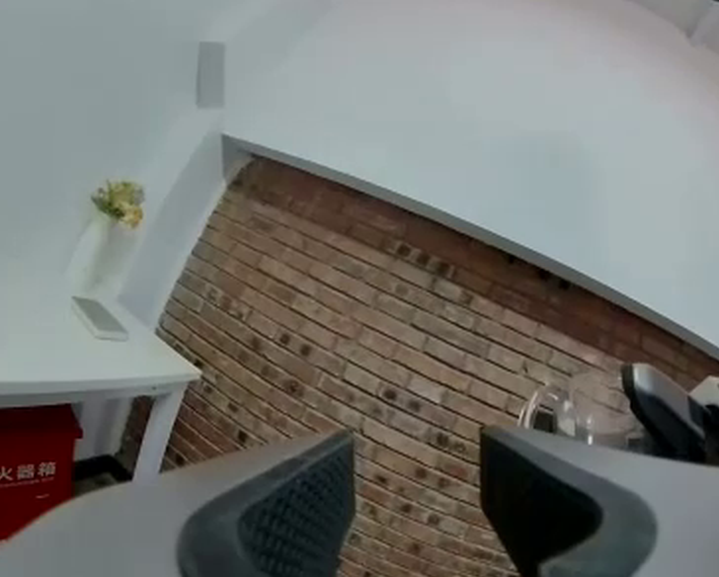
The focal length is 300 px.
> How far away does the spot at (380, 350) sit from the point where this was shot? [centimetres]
87.9cm.
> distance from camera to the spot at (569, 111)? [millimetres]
Roughly 742mm.
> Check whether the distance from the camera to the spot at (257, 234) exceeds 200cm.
No.
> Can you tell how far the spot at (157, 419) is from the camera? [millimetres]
715mm, roughly.
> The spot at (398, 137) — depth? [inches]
Roughly 33.2in from the viewpoint.
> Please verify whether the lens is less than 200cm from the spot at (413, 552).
Yes.
